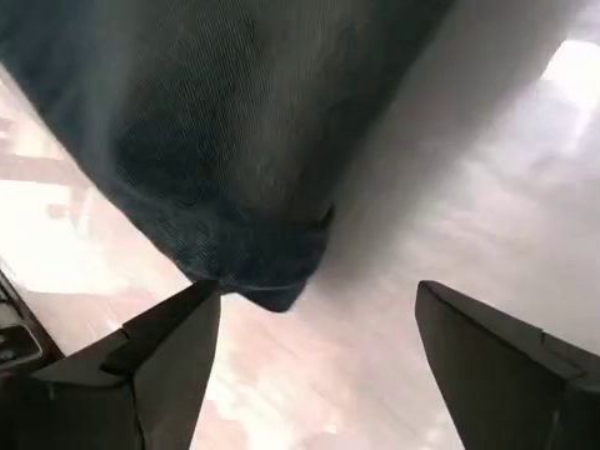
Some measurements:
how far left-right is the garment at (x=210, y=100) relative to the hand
3.3 cm to the left.

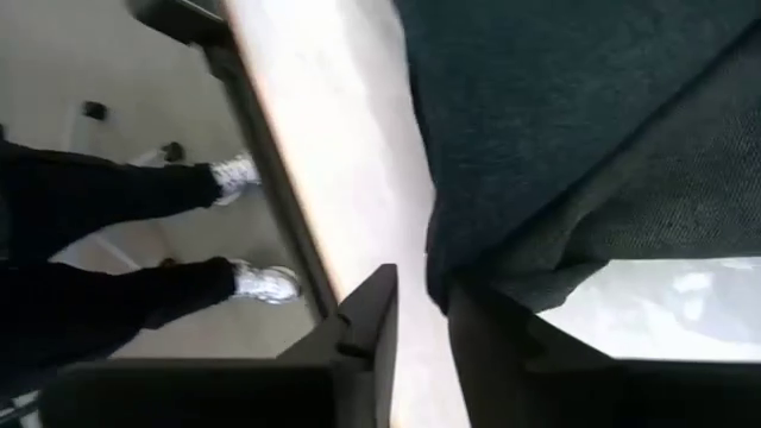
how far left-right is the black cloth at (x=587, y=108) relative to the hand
6.7 cm to the right.

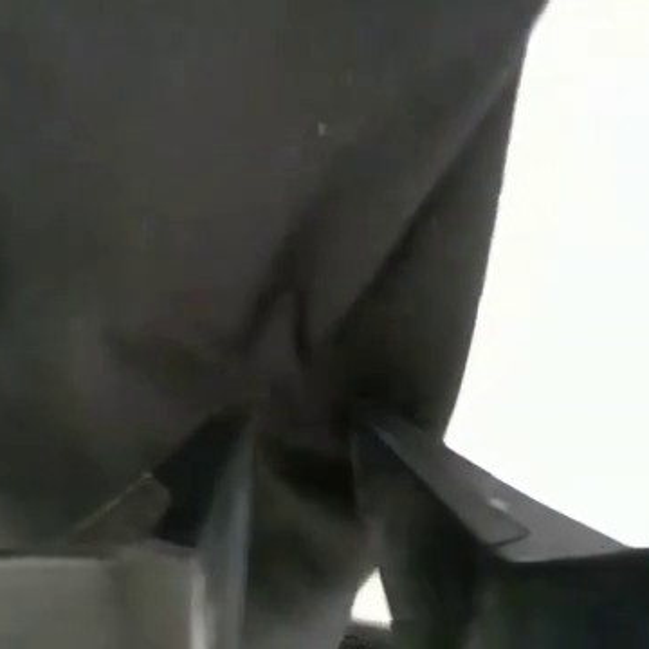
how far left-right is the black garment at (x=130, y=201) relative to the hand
3.0 cm to the left.

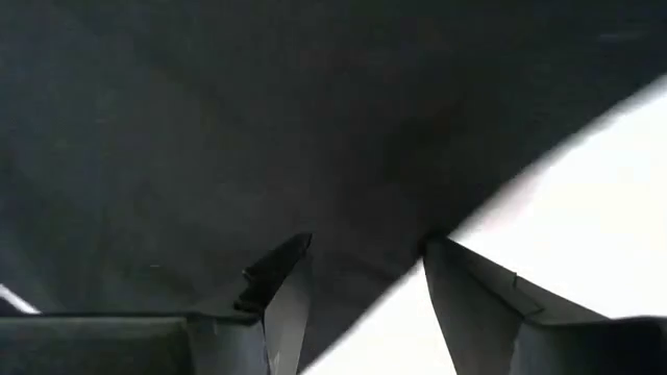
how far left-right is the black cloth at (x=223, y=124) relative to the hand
5.0 cm to the left.

